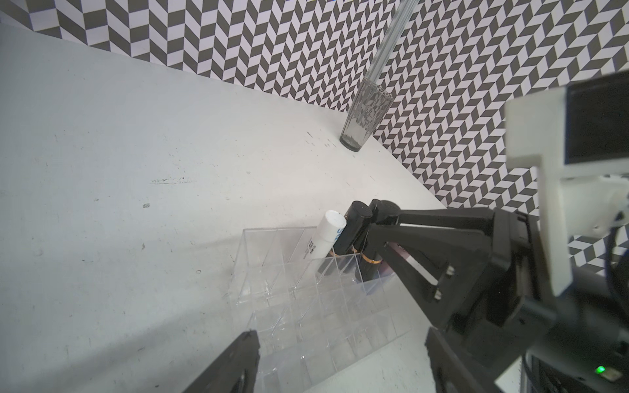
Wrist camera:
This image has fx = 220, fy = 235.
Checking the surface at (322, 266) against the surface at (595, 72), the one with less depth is the surface at (322, 266).
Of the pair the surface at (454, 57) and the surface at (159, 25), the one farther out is the surface at (454, 57).
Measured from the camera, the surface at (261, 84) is 54.5 centimeters away.
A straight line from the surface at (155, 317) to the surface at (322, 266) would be 13.1 centimeters long.
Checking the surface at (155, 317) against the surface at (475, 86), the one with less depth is the surface at (155, 317).
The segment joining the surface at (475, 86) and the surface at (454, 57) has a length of 9.8 centimeters.
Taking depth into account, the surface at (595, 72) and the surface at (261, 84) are 70.8 centimeters apart.
